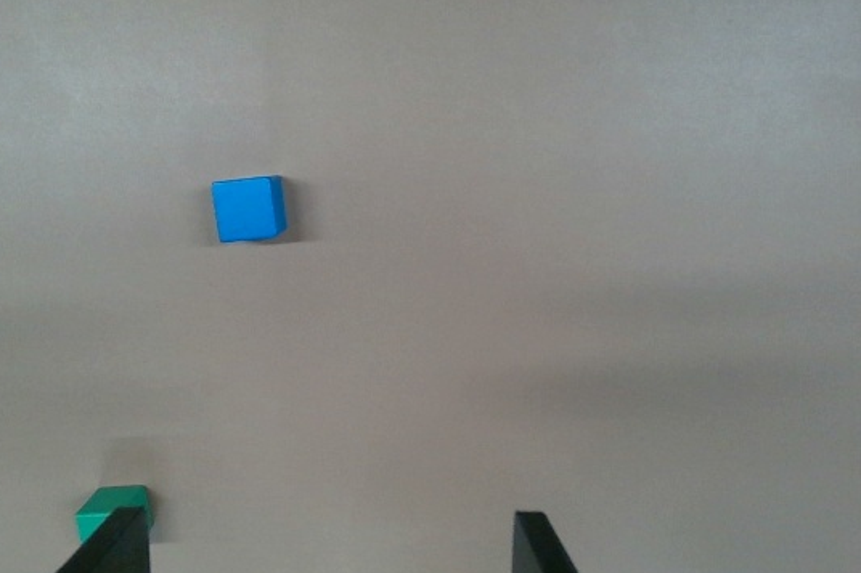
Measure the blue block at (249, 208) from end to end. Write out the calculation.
True span: about 5.4 cm
Endpoints: (216, 213), (283, 205)
Span in the image = sqrt((283 - 216)^2 + (213 - 205)^2) = 67 px
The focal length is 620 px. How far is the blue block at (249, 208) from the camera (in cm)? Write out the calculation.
Depth = focal length * true span / span in the image = 620 * 5.4 / 67 = 50.0 cm
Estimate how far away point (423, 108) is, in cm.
52.9
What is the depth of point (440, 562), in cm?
63.1
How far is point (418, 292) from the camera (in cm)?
56.6
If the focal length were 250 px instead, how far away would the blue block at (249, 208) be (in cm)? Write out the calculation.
Depth = focal length * true span / span in the image = 250 * 5.4 / 67 = 20.1 cm
